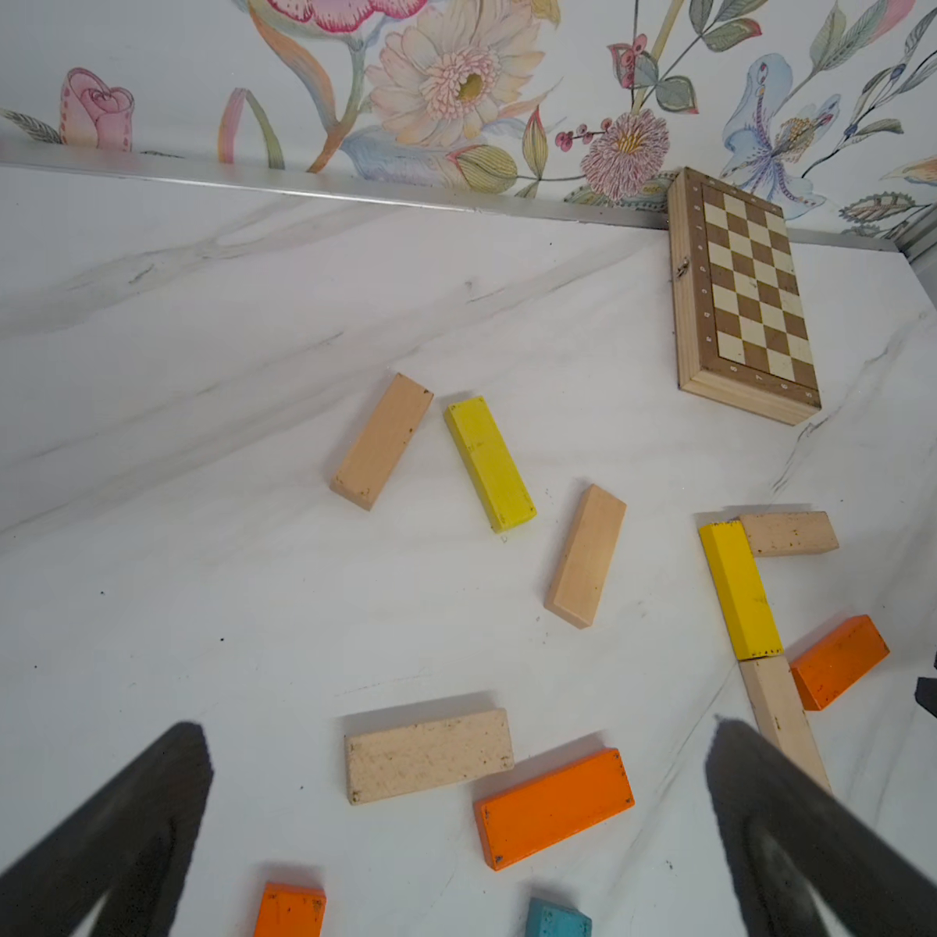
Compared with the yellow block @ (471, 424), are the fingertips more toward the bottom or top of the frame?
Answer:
bottom
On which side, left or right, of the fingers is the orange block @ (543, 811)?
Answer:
right
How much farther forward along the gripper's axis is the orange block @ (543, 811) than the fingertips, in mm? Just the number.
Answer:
109
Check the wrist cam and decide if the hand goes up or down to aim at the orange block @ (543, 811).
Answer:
down
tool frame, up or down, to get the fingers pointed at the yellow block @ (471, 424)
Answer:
down
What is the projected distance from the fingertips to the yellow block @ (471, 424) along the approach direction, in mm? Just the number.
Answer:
271
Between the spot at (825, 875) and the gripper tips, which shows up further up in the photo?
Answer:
the gripper tips
